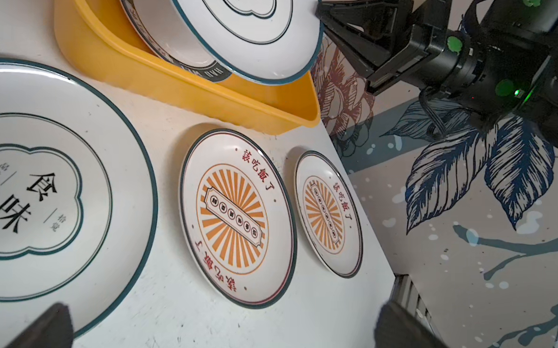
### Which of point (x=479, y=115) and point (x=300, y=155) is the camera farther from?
point (x=300, y=155)

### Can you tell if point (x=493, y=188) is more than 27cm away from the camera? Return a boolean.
true

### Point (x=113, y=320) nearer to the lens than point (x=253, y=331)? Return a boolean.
true

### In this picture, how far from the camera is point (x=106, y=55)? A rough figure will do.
22cm

